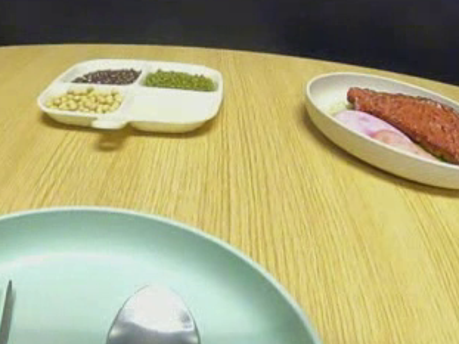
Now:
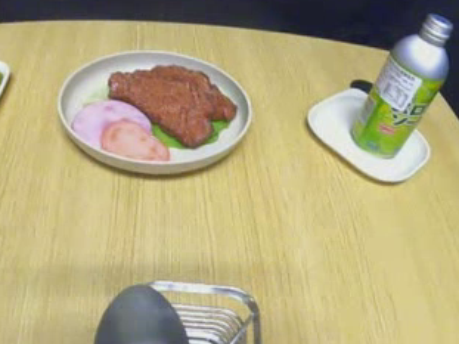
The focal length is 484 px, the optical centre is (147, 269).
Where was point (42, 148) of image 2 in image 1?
[294, 151]
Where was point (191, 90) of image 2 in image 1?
[445, 112]
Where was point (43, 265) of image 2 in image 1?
[365, 279]
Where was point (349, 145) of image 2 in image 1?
out of view
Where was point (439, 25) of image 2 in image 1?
out of view
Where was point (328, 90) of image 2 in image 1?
out of view
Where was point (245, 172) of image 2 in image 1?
out of view
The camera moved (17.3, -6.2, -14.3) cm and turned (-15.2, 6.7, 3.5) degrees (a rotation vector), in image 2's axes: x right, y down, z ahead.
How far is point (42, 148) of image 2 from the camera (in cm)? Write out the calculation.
Match in image 1: (294, 151)
Lens distortion: too large to triangulate
Estimated depth ≈ 46.9 cm
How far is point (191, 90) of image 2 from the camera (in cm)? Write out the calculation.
Match in image 1: (445, 112)
Lens distortion: too large to triangulate
Estimated depth ≈ 47.5 cm
